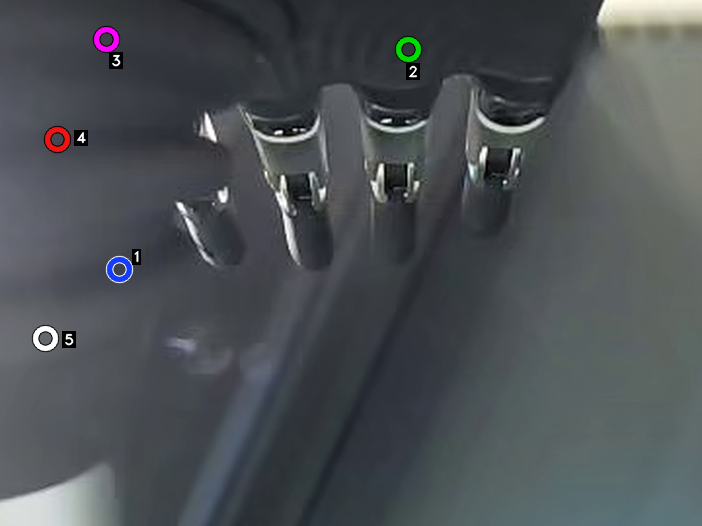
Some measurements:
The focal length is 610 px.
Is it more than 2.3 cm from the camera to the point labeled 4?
Yes
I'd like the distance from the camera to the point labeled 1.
Somewhere near 6.4 cm.
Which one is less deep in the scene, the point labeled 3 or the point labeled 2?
That's the point labeled 3.
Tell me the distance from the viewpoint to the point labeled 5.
Roughly 6.5 cm from the viewpoint.
